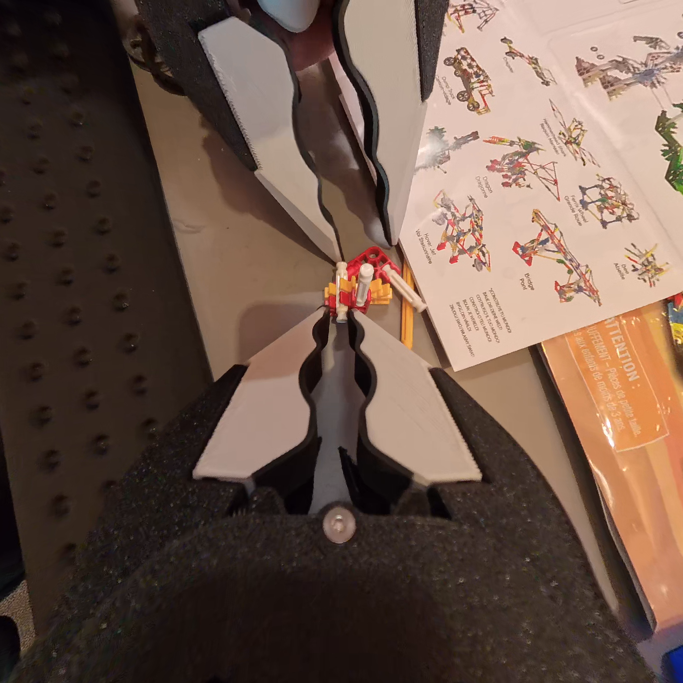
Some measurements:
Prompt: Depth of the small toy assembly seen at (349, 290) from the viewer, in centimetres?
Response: 14.7cm.

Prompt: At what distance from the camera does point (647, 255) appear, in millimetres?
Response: 156mm.

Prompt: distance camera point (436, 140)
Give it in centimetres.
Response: 16.5cm.

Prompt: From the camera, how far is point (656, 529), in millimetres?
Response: 137mm.

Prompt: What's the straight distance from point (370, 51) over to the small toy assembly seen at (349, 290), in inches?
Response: 3.5in.

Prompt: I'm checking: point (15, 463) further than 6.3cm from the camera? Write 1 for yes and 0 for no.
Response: 1

